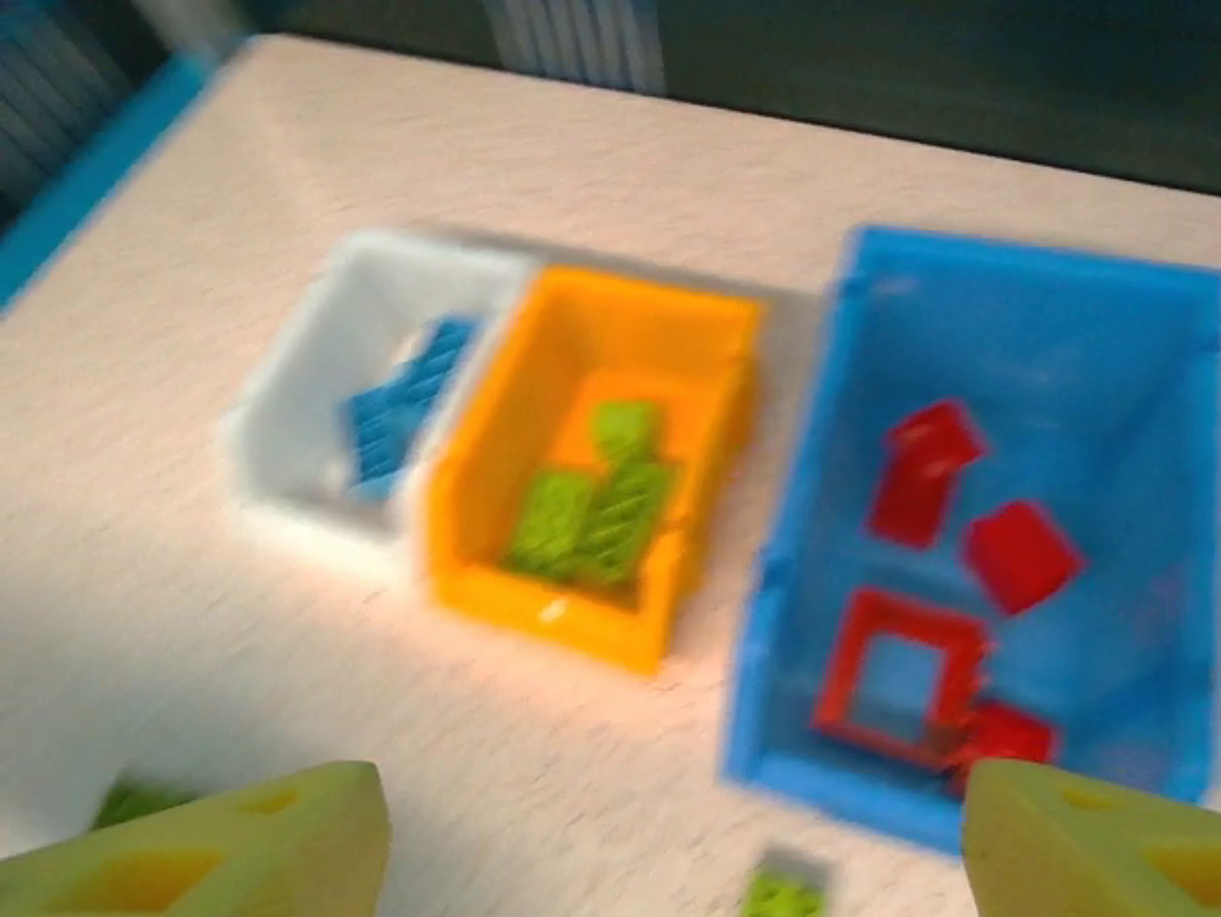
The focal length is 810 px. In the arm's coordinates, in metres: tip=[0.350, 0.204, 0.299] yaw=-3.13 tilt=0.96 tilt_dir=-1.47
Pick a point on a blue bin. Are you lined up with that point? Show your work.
Blue bin: at (1028, 278)
Going straight down, the gripper lands at: (751, 894)
Gap right in the image: about 0.134 m
Gap up in the image: about 0.229 m
Image right, in the arm's axes = (cos(yaw), sin(yaw)) = (cos(-3.13), sin(-3.13)) = (-1.000, -0.012)
Image up, in the arm's axes = (-sin(yaw), cos(yaw)) = (0.012, -1.000)
Move = gap right * image right + gap up * image up = 0.134 * (-1.000, -0.012) + 0.229 * (0.012, -1.000) = (-0.131, -0.231) m
Target = tip + move = (0.350, 0.204) + (-0.131, -0.231) = (0.219, -0.027) m
Distance to move = sqrt((-0.131)^2 + (-0.231)^2) = 0.266 m
Lined up (within 0.02 m)? 0.266 >= 0.02, so no
